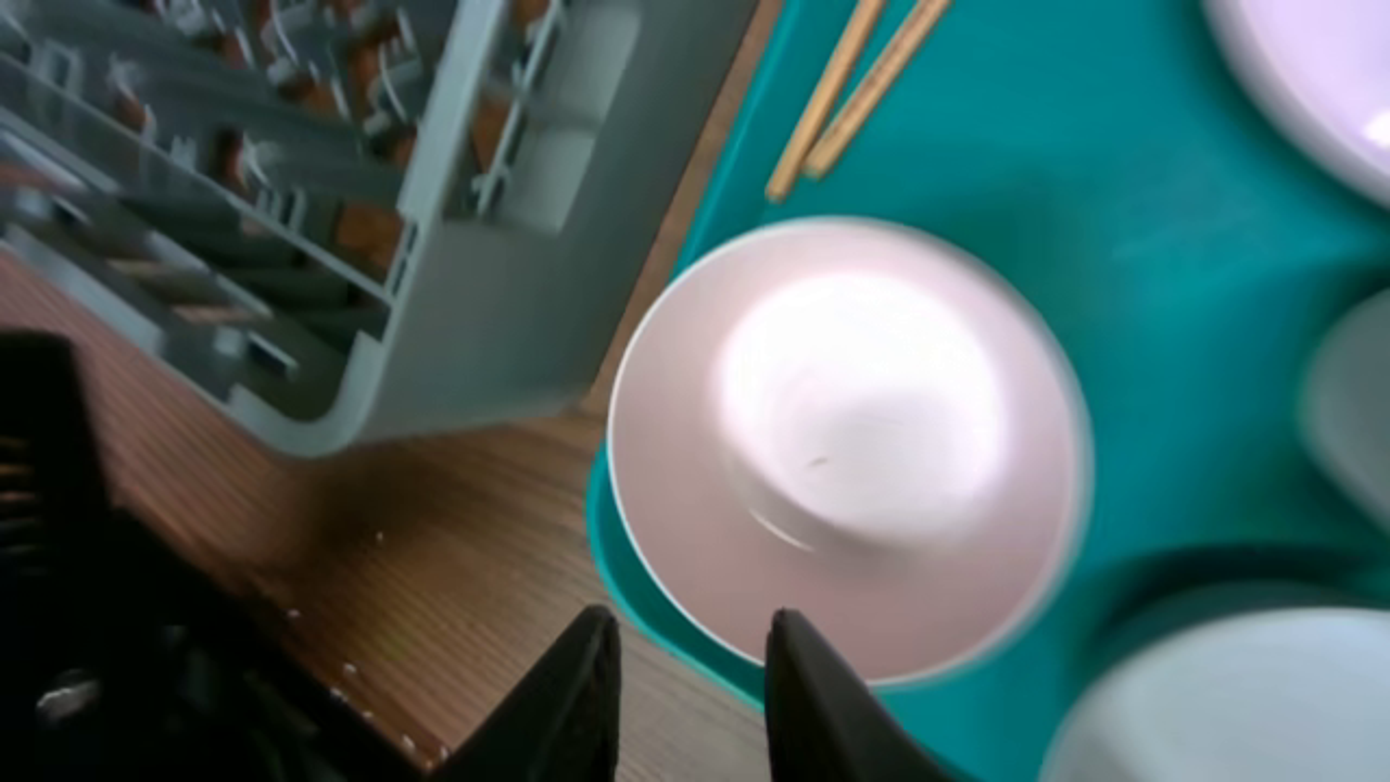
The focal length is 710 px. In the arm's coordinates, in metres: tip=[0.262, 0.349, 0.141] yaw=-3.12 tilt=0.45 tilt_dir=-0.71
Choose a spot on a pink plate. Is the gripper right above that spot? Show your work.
Pink plate: at (852, 431)
Where the gripper would land: (836, 444)
Error right in the image ≈ 0.005 m
Error up in the image ≈ 0.005 m
Image right, in the arm's axes = (cos(yaw), sin(yaw)) = (cos(-3.12), sin(-3.12)) = (-1.000, -0.022)
Image up, in the arm's axes = (-sin(yaw), cos(yaw)) = (0.022, -1.000)
Move = error right × image right + error up × image up = 0.005 × (-1.000, -0.022) + 0.005 × (0.022, -1.000) = (-0.005, -0.005) m
New position = tip + move = (0.262, 0.349) + (-0.005, -0.005) = (0.257, 0.344) m
Distance to move = √((-0.005)² + (-0.005)²) = 0.007 m
Lined up (within 0.02 m)? 0.007 < 0.02, so yes
